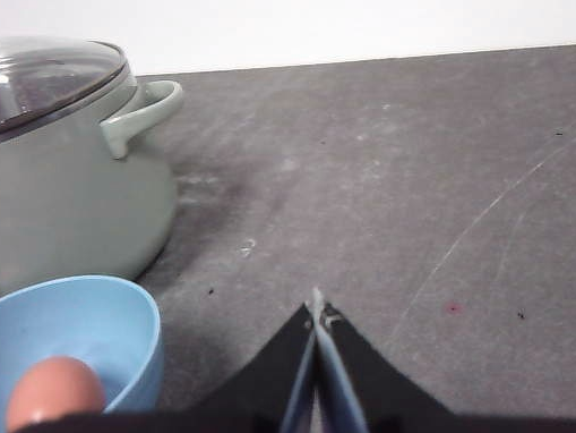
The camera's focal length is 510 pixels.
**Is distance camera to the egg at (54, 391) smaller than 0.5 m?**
Yes

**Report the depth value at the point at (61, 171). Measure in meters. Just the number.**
0.290

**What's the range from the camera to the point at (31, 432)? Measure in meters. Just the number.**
0.056

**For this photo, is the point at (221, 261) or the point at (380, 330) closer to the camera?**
point at (380, 330)

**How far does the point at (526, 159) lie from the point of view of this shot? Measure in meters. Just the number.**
0.429

